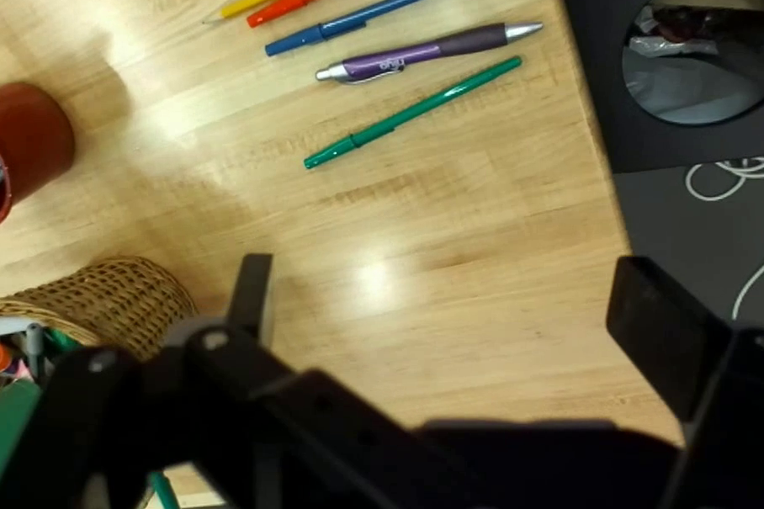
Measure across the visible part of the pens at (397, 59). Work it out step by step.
Real span ≈ 13.7 cm
Endpoints: (317, 79), (543, 25)
Apparent span = sqrt((543 - 317)^2 + (79 - 25)^2) = 232 px
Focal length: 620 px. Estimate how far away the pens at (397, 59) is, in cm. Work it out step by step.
Distance from the camera = focal length * real span / apparent span = 620 * 13.7 / 232 = 36.6 cm
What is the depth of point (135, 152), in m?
0.46
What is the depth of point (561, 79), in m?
0.37
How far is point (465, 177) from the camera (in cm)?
40.8
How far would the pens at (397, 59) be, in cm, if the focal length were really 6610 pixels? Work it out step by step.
Distance from the camera = focal length * real span / apparent span = 6610 * 13.7 / 232 = 390.3 cm
